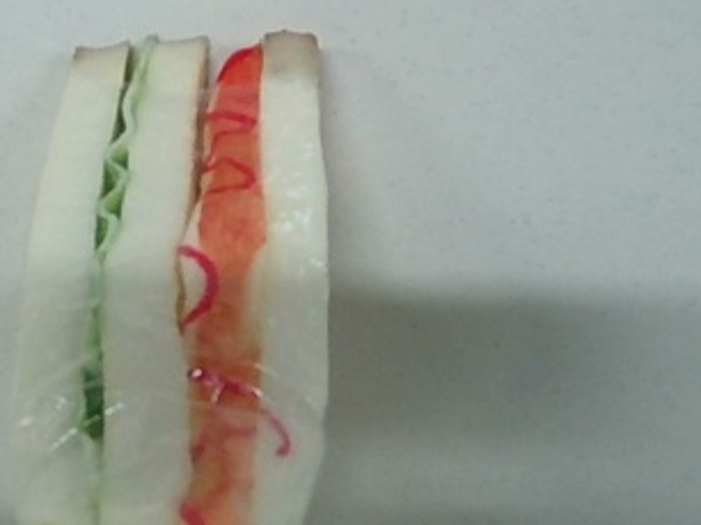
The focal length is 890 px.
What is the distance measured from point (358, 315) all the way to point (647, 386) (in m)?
0.066

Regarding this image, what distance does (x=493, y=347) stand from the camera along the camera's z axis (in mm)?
199

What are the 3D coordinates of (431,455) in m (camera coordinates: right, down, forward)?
(0.017, 0.042, 0.200)

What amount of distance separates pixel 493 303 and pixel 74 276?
9.7cm

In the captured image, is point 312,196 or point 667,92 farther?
point 667,92

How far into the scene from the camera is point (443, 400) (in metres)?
0.199

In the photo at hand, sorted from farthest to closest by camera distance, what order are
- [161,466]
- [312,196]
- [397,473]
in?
[397,473], [312,196], [161,466]

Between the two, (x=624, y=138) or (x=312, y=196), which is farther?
(x=624, y=138)

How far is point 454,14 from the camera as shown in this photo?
0.618ft

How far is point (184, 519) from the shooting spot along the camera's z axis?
0.119 m

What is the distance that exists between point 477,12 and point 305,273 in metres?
0.081

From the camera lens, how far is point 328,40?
0.186m

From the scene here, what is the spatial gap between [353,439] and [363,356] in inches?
0.73

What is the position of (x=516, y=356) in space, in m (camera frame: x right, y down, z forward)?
(0.035, 0.020, 0.200)

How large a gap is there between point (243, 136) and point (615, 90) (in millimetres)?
85

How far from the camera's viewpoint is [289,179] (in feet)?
0.485

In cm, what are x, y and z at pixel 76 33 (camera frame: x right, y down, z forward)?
(-5.7, -4.8, 17.9)

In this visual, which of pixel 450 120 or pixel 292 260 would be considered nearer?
pixel 292 260

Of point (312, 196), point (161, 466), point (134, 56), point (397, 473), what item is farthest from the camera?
point (397, 473)

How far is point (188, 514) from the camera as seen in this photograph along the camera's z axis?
119mm

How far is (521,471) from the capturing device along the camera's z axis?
203mm

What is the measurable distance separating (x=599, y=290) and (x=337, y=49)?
3.01 inches

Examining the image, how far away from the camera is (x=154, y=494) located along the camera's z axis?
12.0 cm
